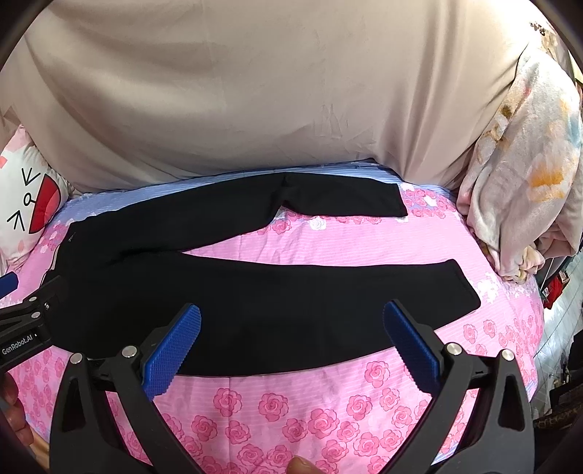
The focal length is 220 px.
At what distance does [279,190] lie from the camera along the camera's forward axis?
473 millimetres

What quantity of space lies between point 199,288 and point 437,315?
382 mm

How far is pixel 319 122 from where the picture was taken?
1.236 feet

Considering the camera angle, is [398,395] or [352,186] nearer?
[398,395]

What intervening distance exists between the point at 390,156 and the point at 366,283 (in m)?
0.321

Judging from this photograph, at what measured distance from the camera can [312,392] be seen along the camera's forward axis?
22.6 cm

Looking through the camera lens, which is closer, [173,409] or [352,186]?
[173,409]

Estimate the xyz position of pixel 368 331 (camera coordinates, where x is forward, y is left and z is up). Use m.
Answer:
(0.282, -0.109, -0.129)

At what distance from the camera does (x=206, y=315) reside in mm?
286

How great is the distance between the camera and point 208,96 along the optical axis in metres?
0.286

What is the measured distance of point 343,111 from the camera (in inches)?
14.05

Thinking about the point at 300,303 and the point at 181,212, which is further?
the point at 181,212

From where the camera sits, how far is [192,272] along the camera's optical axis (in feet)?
1.082

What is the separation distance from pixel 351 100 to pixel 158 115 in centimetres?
32.9

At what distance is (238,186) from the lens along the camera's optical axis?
0.467 metres

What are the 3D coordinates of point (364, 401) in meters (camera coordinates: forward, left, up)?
(0.215, -0.092, -0.202)

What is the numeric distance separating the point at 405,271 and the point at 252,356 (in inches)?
11.23

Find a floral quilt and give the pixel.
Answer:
(525, 175)
